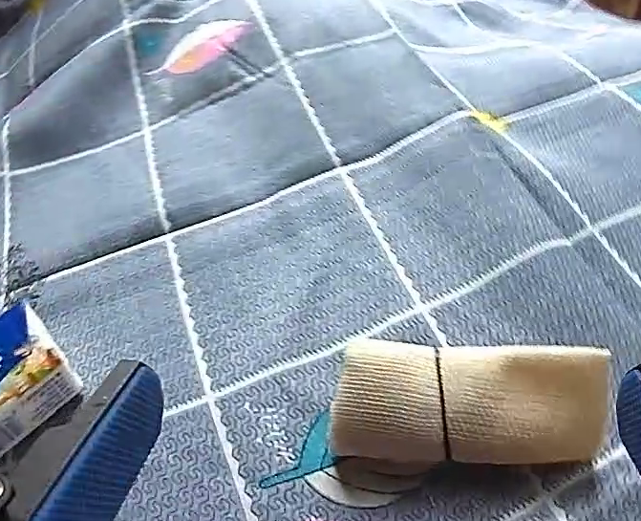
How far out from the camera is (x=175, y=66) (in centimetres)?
41.6

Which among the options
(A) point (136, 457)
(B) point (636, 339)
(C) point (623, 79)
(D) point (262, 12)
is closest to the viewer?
(A) point (136, 457)

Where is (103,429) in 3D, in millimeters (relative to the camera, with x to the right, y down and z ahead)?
(-38, 30, 95)

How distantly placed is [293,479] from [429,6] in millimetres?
448

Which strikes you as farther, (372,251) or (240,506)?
(372,251)

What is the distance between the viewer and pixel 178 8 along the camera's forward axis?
447 mm

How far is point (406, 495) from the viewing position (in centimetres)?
21.7

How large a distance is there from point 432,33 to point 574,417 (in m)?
0.350

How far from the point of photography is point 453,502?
8.34 inches

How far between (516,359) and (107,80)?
354mm

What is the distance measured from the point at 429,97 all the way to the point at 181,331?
21.0cm

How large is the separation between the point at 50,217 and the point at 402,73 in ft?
0.823

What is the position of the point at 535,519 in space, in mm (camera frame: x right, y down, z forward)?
(79, 101, 199)

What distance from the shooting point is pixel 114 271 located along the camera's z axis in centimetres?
31.3

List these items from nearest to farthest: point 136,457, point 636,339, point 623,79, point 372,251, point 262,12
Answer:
point 136,457 → point 636,339 → point 372,251 → point 623,79 → point 262,12

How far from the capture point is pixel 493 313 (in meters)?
0.269

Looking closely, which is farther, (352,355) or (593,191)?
(593,191)

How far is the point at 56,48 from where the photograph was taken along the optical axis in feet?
1.537

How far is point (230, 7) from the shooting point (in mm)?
435

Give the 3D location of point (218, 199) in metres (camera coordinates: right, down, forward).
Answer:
(-0.060, -0.035, 0.339)

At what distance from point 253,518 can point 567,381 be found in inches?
5.19

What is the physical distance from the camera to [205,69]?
0.406m

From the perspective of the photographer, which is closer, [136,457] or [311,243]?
[136,457]
